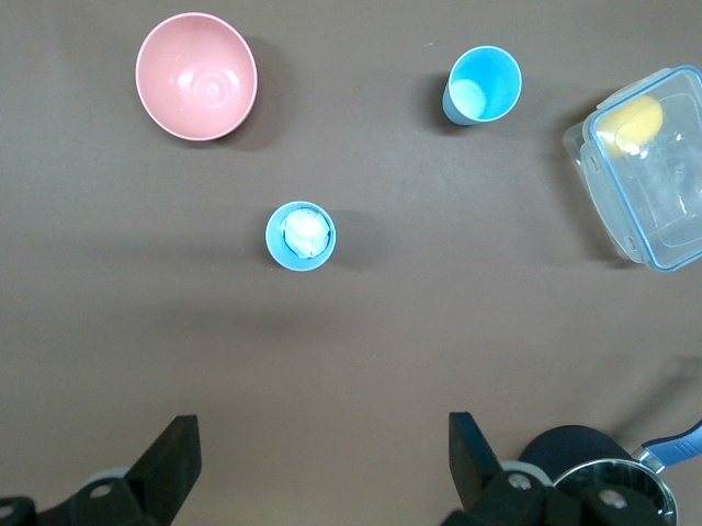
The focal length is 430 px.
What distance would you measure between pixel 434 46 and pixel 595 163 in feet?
0.769

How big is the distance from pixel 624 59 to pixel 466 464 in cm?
58.6

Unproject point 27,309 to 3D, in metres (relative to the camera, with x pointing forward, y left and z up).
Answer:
(0.560, 0.434, -0.060)

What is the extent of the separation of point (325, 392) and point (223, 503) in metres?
0.226

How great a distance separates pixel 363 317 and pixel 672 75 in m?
0.447

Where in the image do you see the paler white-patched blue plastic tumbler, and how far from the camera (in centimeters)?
[302, 235], 51.2 centimeters

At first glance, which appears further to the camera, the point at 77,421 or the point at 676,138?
the point at 77,421

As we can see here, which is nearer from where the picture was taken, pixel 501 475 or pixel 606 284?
pixel 501 475

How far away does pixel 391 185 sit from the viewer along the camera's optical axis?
539mm

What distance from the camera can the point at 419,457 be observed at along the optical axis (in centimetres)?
59.5

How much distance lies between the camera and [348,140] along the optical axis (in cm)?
53.1

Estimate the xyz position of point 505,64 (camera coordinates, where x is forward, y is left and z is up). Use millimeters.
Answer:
(454, -163, 217)

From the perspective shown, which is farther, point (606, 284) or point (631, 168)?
point (606, 284)

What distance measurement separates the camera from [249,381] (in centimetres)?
57.7

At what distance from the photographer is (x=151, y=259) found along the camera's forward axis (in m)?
0.551

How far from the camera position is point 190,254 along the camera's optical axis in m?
0.551

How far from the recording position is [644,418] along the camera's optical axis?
58.8 cm

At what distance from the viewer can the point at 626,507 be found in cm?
9.1
